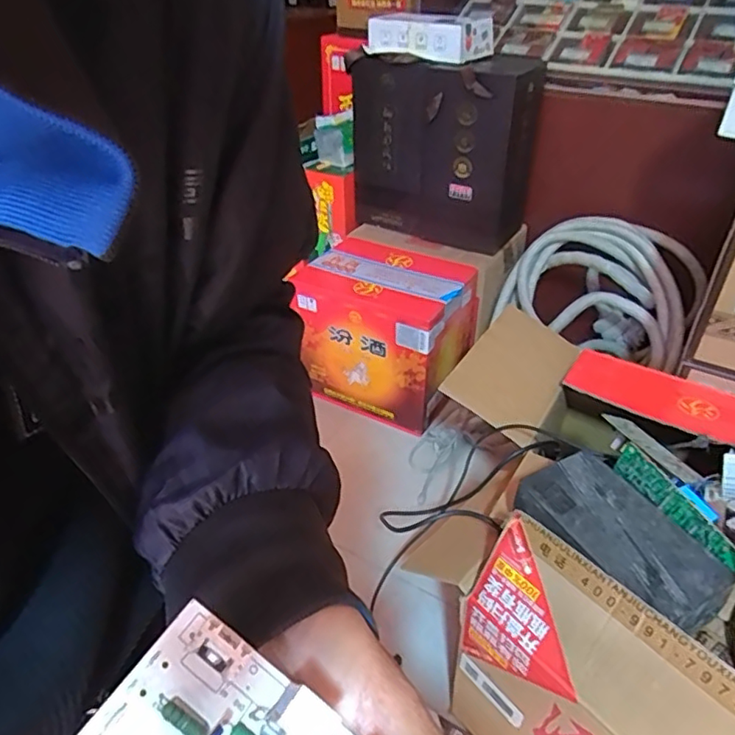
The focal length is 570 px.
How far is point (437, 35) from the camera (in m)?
1.110
